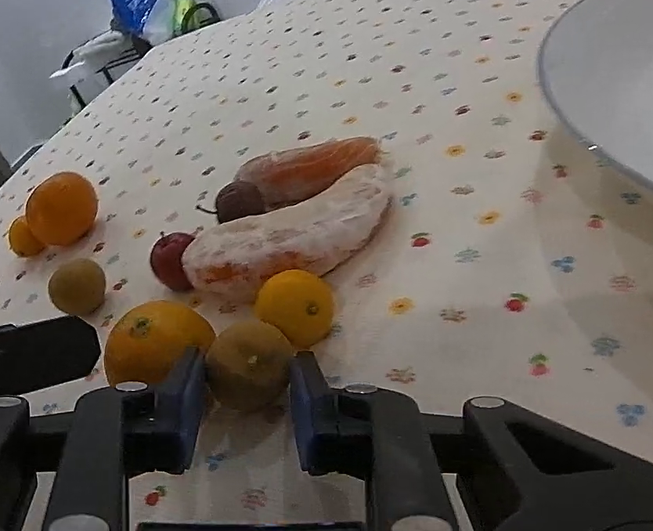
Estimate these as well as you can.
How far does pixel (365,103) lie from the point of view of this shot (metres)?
Roughly 0.313 m.
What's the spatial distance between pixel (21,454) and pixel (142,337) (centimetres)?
About 8.5 cm apart.
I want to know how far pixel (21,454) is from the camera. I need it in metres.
Looks like 0.080 m.
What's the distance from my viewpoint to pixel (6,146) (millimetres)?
Looks like 2536 mm.
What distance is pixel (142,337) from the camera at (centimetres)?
16.5 cm from the camera.
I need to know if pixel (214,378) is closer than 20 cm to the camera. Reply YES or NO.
YES
